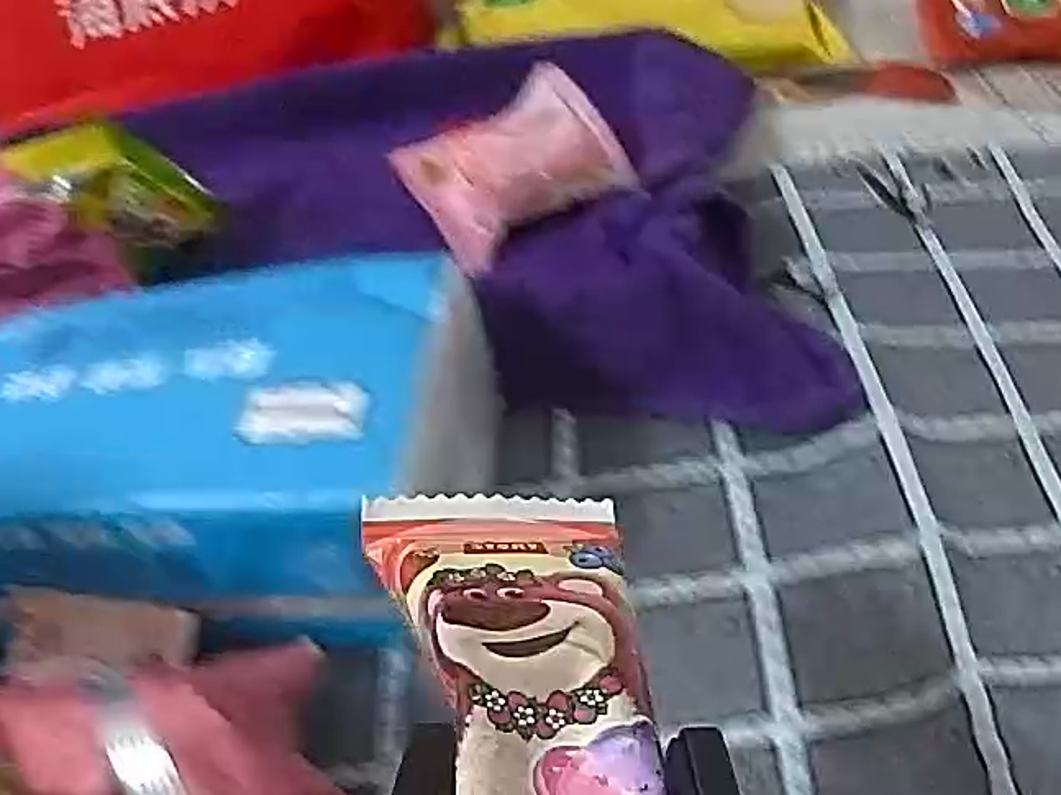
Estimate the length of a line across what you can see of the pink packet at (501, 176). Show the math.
Physical span: about 6.8 cm
Endpoints: (432, 217), (600, 118)
Span in the image = sqrt((600 - 432)^2 + (217 - 118)^2) = 195 px
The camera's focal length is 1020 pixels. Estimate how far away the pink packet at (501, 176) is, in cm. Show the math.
Distance from the camera = focal length * physical span / span in the image = 1020 * 6.8 / 195 = 35.6 cm
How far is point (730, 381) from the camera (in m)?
0.267
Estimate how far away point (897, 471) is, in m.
0.246
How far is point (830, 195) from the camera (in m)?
0.333
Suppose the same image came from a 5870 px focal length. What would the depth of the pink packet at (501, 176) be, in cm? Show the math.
Distance from the camera = focal length * physical span / span in the image = 5870 * 6.8 / 195 = 204.7 cm
